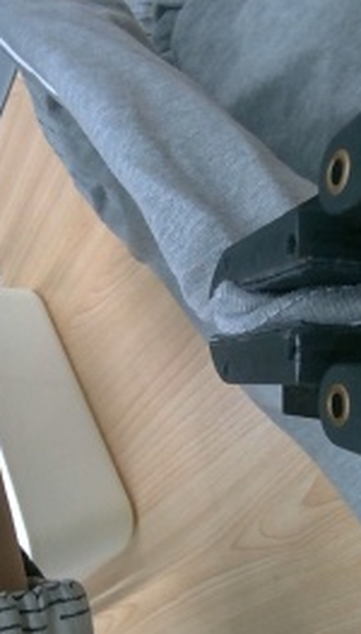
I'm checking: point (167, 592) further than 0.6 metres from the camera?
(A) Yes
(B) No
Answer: (B)
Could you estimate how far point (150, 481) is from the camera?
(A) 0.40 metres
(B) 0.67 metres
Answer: (A)
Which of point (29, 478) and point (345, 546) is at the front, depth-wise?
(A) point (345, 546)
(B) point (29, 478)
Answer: (A)
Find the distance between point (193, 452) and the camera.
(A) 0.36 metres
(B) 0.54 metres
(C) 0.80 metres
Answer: (A)
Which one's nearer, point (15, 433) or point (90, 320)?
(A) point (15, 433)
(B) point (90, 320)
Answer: (A)
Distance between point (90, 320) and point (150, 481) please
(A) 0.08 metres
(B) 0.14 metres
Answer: (B)
